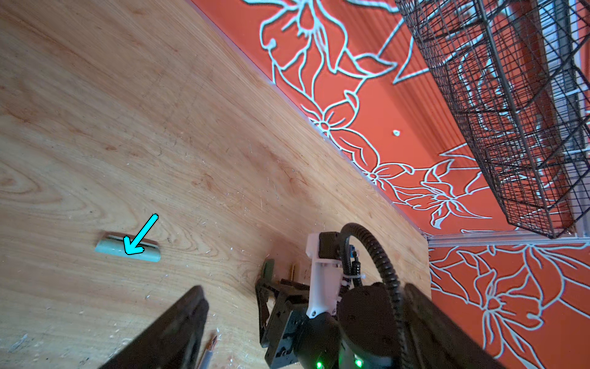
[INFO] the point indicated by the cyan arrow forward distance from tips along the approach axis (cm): 10.7
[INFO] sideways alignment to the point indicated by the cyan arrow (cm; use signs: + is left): +18.4
